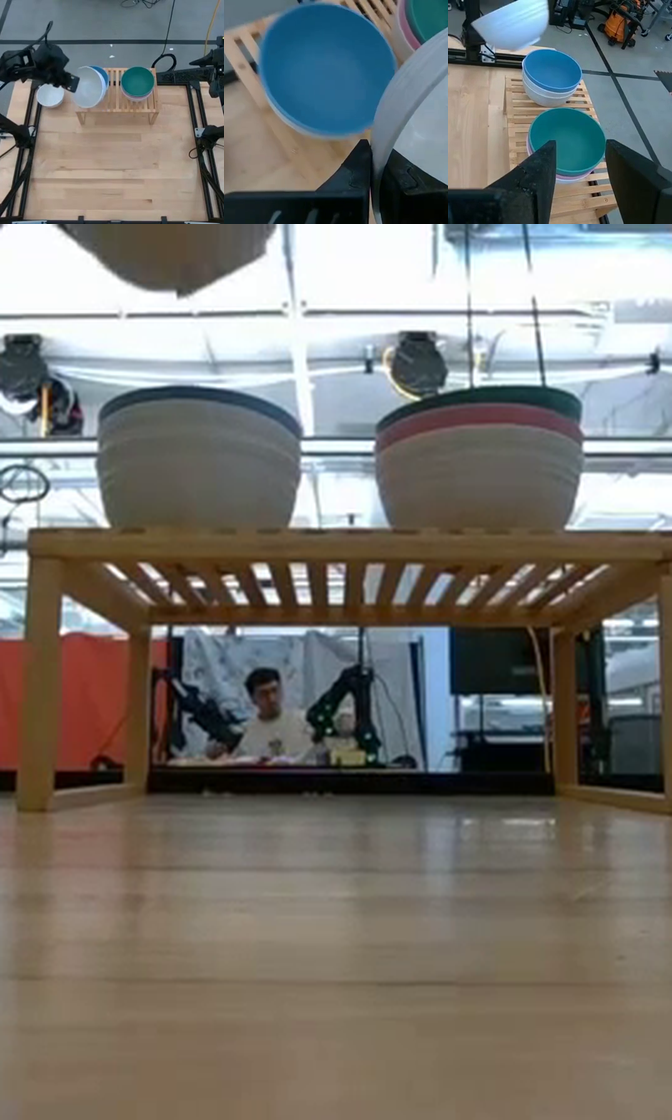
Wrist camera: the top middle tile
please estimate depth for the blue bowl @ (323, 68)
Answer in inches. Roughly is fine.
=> 10 inches
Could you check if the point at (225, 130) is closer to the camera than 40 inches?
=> yes
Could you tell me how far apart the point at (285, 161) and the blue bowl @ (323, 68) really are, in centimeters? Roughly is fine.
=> 27 centimeters
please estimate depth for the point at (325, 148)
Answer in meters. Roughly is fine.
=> 0.30 meters
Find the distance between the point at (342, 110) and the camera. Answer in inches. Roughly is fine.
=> 9 inches
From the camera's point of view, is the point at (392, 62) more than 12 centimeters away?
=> yes
